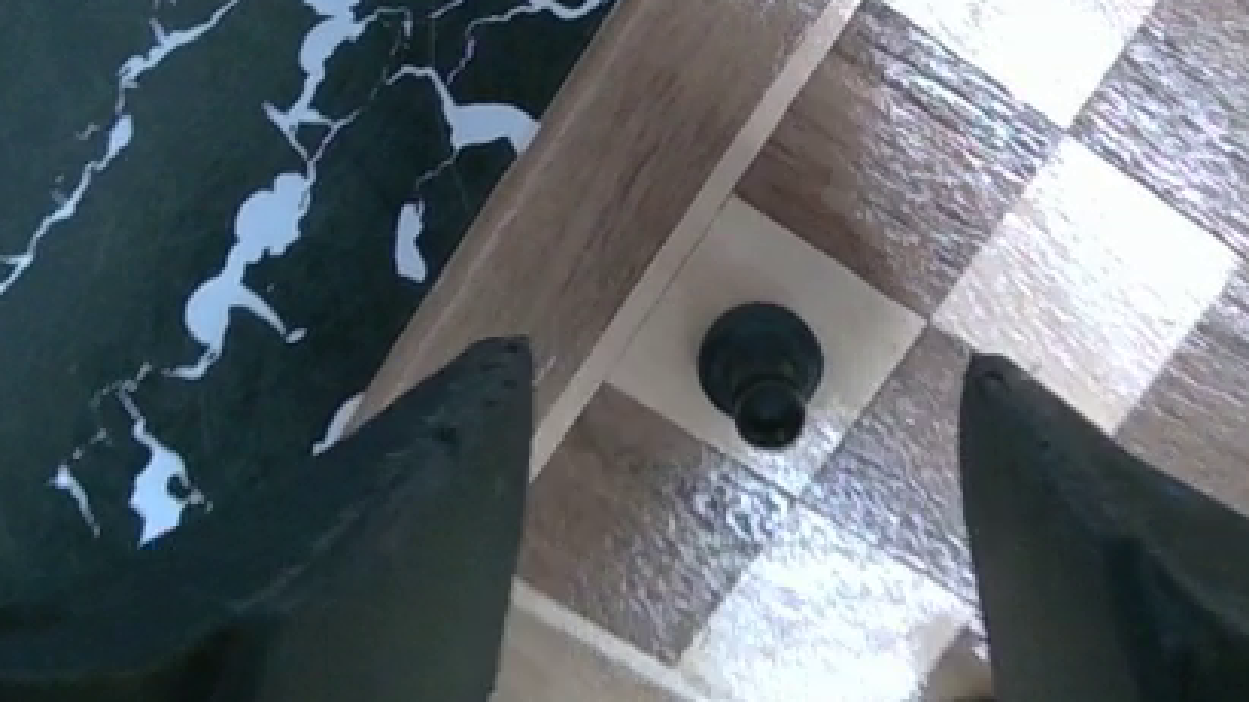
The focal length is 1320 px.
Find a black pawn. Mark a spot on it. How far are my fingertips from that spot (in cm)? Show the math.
Where the fingertips would meet: pixel (739, 379), depth ≈ 14.9 cm
Black pawn: pixel (761, 363), depth ≈ 16.3 cm
Forward = object depth - fingertip depth = 16.3 - 14.9 = 1.4 cm
Right of the fingertips ≈ 0.2 cm
Down from the fingertips ≈ 0.0 cm
Total distance = sqrt(forward^2 + right^2 + down^2) = sqrt(1.4^2 + 0.2^2 + 0.0^2) = 1.4 cm
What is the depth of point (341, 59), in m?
0.181
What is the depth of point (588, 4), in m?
0.182
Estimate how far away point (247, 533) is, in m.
0.091
